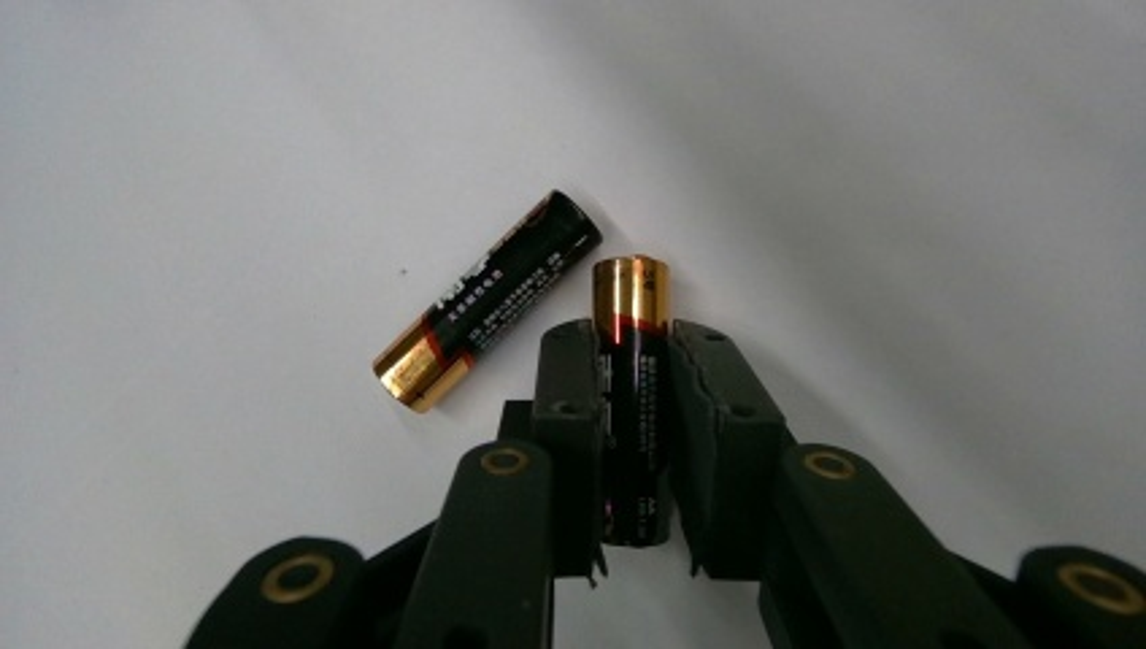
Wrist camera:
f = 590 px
i need the depth for the black-and-copper battery @ (x=422, y=363)
Use cm. Roughly is fine. approximately 11 cm
narrower than 3 cm, the black-and-copper battery @ (x=422, y=363)? Reply YES or NO. YES
What's the overall length of the black-and-copper battery @ (x=422, y=363)? Use cm. Roughly is fine. approximately 5 cm
